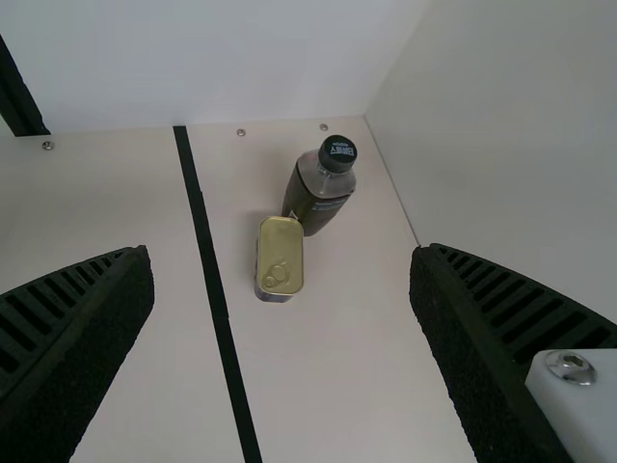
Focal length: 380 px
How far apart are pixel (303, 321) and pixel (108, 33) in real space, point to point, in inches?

15.6 in

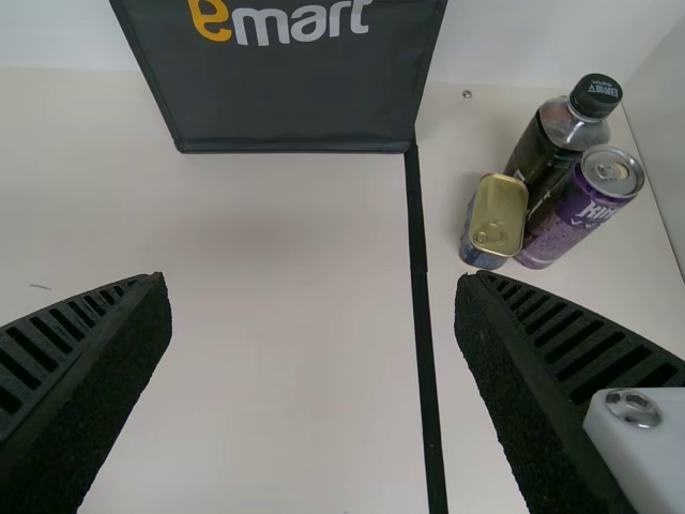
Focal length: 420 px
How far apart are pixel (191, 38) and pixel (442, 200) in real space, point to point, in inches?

12.5 in

